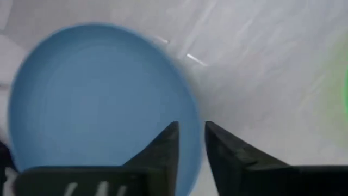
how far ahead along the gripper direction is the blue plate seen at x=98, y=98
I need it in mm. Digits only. 76
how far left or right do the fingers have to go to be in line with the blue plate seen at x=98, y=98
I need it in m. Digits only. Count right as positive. -0.091
